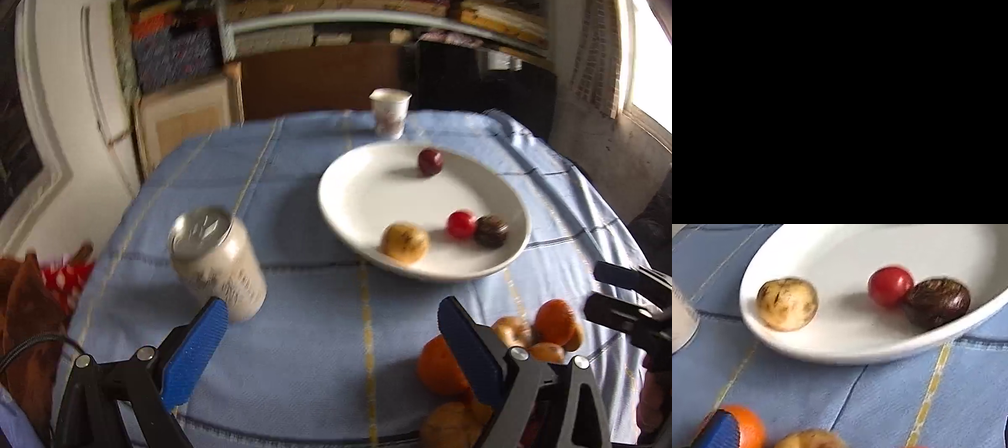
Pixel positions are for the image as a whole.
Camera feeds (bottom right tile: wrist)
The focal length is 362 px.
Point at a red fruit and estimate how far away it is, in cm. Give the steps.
Location: (889, 285)
Edges: (874, 301), (906, 269)
Span in pixels = √((906 − 874)² + (301 − 269)²) = 45 px
Real span ≈ 3.1 cm
Distance from the camera = focal length × real span ÷ span in pixels = 362 × 3.1 ÷ 45 = 24.9 cm
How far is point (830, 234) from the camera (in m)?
0.371
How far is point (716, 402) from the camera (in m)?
0.260
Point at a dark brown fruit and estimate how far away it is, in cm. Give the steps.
Location: (937, 302)
Edges: (909, 313), (967, 288)
Span in pixels = √((967 − 909)² + (313 − 288)²) = 63 px
Real span ≈ 4.0 cm
Distance from the camera = focal length × real span ÷ span in pixels = 362 × 4.0 ÷ 63 = 23.0 cm
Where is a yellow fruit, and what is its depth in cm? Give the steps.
Location: (787, 303)
Edges: (755, 304), (818, 304)
Span in pixels = 818 − 755 = 63 px
Real span ≈ 4.6 cm
Distance from the camera = focal length × real span ÷ span in pixels = 362 × 4.6 ÷ 63 = 26.4 cm
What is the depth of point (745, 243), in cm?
45.9
